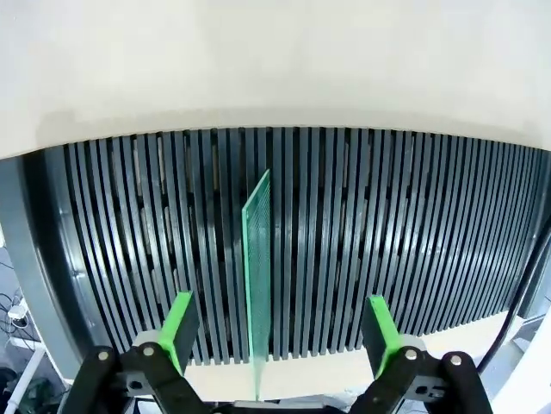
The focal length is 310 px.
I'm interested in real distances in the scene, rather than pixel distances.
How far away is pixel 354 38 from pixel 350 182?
98mm

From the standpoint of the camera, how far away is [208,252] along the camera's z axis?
197mm

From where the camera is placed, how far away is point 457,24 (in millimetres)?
179

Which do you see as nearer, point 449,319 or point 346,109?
point 346,109

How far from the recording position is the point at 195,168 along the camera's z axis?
17.4cm

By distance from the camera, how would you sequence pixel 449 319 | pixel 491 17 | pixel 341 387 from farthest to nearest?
pixel 341 387, pixel 449 319, pixel 491 17

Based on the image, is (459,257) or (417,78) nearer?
(417,78)

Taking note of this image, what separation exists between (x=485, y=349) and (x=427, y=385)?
0.347m

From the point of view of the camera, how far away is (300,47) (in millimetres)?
177

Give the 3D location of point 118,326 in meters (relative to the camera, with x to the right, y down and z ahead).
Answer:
(-0.119, 0.085, 0.203)

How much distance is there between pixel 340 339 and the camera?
23.7 cm

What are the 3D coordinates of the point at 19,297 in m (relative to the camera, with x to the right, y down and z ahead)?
(-1.282, 0.417, 1.118)

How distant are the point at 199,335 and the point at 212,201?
0.349 ft

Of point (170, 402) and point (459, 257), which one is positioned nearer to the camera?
point (170, 402)

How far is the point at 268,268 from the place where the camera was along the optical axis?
200mm

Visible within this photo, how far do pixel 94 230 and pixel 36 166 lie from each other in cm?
5.8

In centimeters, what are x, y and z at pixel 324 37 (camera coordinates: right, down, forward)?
(3.2, -11.5, 17.6)

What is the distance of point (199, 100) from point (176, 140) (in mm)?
33

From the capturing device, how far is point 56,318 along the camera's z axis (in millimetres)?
168

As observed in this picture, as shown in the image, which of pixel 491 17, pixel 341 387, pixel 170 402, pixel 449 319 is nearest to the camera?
pixel 170 402

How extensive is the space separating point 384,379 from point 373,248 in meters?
0.139

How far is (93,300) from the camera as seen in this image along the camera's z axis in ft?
0.631

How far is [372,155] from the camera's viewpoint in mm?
189
